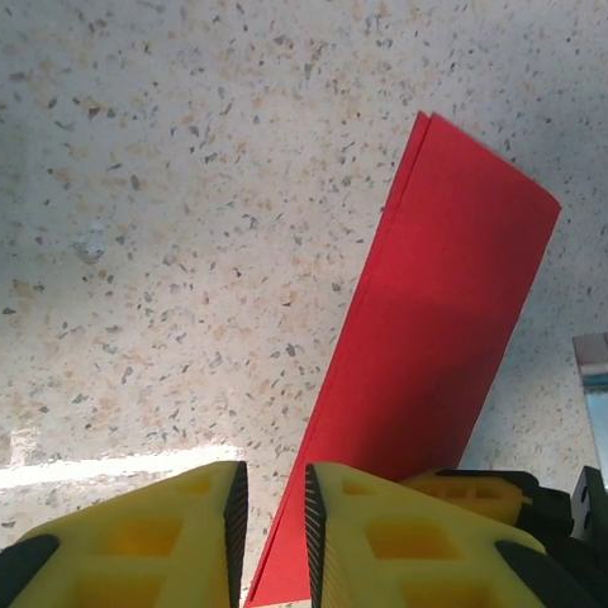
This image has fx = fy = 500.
The arm's lateral step to align the jaws with the red paper @ column 465, row 228 is 7.5 cm right.
The distance from the camera to the red paper @ column 465, row 228 is 19.6 cm.
From the wrist cam's viewpoint, getting the tool on the red paper @ column 465, row 228 means going up.
